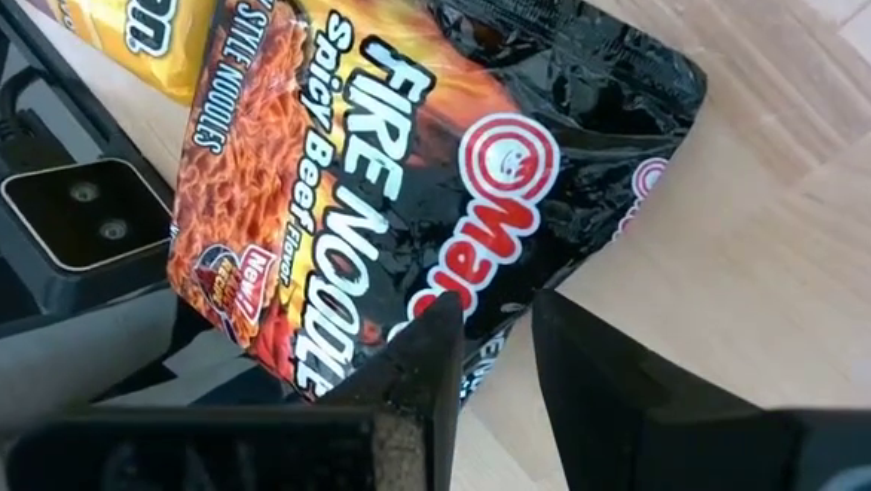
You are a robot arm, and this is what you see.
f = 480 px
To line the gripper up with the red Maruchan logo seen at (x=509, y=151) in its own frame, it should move 0.3 cm right and 3.3 cm up.
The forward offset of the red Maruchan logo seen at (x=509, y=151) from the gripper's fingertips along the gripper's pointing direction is 1.2 cm.
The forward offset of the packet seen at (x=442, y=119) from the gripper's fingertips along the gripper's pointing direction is 1.8 cm.
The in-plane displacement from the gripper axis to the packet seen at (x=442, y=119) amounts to 1.2 cm left and 3.9 cm up.
